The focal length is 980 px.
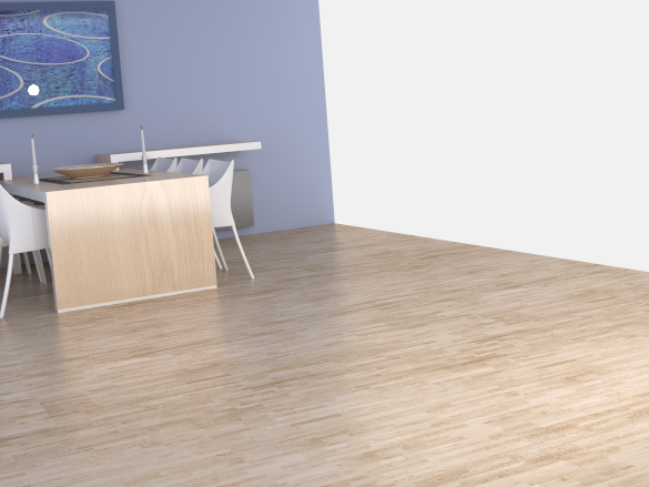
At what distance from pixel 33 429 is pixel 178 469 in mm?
792

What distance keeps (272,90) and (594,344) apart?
5221 millimetres

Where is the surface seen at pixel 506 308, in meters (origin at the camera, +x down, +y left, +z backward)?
(0.33, -0.93, -5.04)

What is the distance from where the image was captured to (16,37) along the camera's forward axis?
25.4ft

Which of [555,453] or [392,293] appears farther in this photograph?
[392,293]

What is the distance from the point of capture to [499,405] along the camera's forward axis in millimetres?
3501

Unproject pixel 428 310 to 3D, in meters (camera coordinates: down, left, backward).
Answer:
(0.34, -0.54, -5.15)

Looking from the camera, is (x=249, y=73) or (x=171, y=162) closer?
(x=171, y=162)

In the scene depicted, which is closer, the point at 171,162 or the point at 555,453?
the point at 555,453

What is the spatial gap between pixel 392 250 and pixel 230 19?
9.01ft

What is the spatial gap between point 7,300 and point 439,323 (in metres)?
2.63

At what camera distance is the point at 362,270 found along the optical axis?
653cm

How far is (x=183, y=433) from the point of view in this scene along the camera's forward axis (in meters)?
3.46

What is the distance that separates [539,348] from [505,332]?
0.35 m

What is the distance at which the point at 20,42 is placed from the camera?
7.75 metres

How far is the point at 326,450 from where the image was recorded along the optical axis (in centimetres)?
317

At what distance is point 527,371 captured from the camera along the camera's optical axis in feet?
12.8

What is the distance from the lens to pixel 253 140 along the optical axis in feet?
28.9

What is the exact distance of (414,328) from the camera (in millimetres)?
4752

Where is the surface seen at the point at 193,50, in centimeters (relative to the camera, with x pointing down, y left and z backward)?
(-168, 114, -847)

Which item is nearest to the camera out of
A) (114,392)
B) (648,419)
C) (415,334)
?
(648,419)

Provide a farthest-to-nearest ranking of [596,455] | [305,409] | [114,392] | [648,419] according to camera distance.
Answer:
[114,392]
[305,409]
[648,419]
[596,455]

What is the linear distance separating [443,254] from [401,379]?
3.10 m
